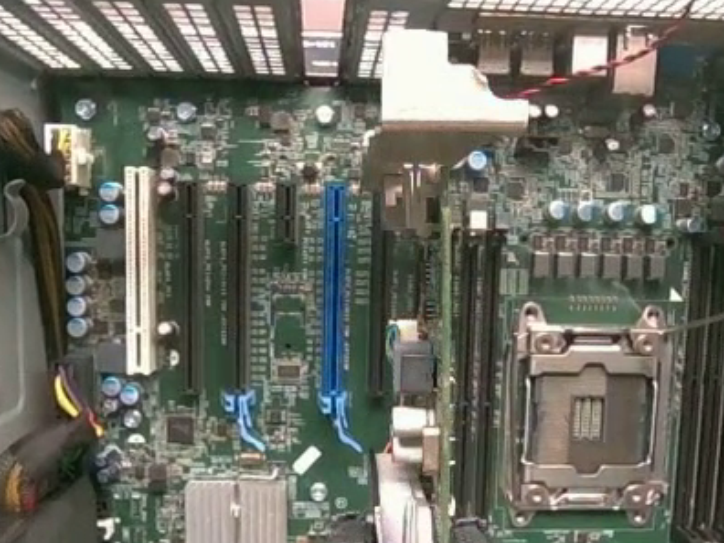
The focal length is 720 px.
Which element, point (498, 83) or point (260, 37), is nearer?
point (260, 37)

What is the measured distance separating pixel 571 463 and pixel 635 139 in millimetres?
147

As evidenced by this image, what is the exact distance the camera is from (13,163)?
0.243 m

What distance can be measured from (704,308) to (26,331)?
0.957 ft

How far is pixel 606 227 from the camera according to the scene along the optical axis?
1.049ft

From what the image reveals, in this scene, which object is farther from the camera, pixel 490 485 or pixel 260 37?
pixel 490 485

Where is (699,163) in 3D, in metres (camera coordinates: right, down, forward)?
(0.150, -0.048, 0.323)

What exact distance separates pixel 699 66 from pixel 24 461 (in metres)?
0.314

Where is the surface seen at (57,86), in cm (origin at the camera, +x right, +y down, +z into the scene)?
(-12.7, -7.6, 30.6)

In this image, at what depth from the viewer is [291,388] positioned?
314 millimetres

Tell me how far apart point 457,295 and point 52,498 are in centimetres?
18.2

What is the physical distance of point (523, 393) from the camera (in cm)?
31.8

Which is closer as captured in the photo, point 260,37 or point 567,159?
point 260,37

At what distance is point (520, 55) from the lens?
0.997 feet

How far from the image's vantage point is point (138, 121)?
0.309 m

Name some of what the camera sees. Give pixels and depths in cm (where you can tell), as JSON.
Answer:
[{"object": "motherboard", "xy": [276, 346], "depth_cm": 31.4}, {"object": "CPU socket", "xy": [589, 408], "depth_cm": 32.0}, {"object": "pale bracket", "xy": [425, 81]}]

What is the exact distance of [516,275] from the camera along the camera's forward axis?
31.9cm

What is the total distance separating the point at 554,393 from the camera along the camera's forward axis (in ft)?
1.044
